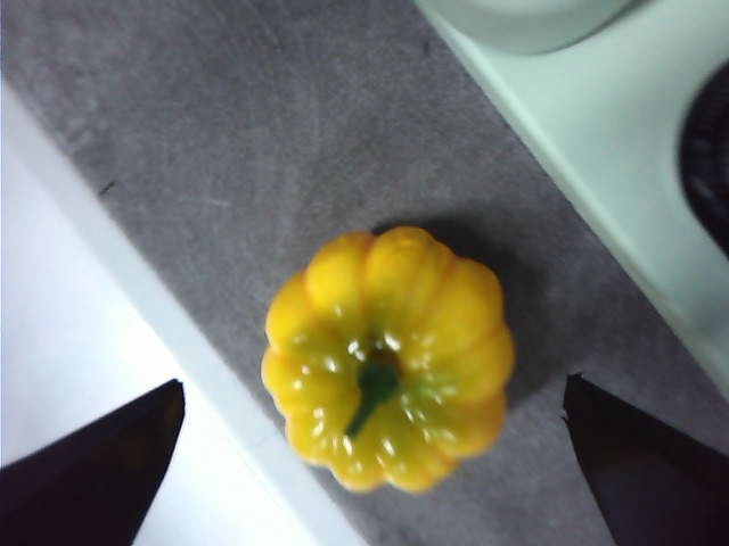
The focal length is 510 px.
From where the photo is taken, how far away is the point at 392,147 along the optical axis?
0.614 ft

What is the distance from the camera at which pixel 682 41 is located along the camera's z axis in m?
0.116

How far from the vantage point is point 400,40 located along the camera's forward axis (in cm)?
18.1

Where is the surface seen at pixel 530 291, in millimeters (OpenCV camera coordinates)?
(56, 7, 185)

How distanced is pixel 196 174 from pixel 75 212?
0.060 metres

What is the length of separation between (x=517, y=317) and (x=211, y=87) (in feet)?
0.478

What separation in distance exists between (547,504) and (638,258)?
11.3 cm

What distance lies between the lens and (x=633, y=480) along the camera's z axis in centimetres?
9.4

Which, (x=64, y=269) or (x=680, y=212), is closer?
(x=680, y=212)

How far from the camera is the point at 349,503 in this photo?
214 mm

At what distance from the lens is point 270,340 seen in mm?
166

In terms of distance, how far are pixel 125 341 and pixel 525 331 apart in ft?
0.550

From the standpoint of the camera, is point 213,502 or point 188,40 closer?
point 188,40

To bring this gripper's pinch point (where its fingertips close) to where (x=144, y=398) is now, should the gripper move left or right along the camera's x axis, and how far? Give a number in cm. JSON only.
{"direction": "left", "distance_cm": 5.0}

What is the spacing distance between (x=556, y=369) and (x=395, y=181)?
90 mm

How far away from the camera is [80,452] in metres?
0.088

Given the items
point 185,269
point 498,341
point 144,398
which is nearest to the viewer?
point 144,398

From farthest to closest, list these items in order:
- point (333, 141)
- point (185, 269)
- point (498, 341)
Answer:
point (185, 269) → point (333, 141) → point (498, 341)

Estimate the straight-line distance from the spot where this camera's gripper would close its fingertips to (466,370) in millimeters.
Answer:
35

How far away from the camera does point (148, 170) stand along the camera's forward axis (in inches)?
8.28

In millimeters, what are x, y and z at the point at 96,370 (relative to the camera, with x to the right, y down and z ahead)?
(-124, 44, 230)

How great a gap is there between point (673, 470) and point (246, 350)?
16.4 centimetres

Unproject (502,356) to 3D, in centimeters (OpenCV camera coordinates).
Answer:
(3.8, 2.5, 15.0)

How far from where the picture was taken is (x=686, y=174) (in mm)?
119

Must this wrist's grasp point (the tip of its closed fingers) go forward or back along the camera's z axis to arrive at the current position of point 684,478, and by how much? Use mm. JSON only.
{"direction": "back", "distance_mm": 43}

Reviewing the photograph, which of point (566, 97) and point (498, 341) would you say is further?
point (498, 341)

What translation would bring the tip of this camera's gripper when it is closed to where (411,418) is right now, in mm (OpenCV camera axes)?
(10, 14, 28)
